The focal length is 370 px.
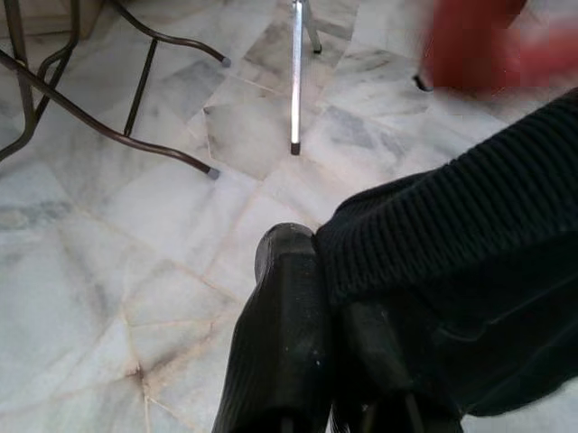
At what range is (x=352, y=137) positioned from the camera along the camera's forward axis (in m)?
0.93

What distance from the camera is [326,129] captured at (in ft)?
3.10

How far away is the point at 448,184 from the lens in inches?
2.39

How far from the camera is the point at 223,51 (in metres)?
1.15

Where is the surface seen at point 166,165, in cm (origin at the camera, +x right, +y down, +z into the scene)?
(-31.5, -12.8, 90.3)

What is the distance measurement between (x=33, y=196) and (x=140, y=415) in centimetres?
58.5

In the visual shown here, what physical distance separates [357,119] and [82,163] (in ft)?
2.35

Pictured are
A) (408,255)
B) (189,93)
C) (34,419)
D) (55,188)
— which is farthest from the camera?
(189,93)

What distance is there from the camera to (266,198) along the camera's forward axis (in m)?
0.84

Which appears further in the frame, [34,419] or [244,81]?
[244,81]

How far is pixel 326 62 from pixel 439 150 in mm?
450

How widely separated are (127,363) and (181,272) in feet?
0.64

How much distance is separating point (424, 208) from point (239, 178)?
834 mm

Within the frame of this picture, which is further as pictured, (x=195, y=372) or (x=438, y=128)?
(x=438, y=128)

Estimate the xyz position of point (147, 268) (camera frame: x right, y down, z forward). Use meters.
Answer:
(-0.310, 0.110, 0.770)

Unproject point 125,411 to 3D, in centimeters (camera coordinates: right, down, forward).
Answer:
(-29.5, 34.5, 63.5)

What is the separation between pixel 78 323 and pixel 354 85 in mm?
899

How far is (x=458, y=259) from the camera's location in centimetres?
5.9

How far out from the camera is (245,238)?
2.614ft

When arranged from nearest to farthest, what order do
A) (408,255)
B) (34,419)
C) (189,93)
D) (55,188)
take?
(408,255) → (34,419) → (55,188) → (189,93)

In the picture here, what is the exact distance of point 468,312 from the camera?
7.5 centimetres

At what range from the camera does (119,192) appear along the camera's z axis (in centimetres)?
86.6

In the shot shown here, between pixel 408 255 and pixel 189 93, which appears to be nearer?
pixel 408 255
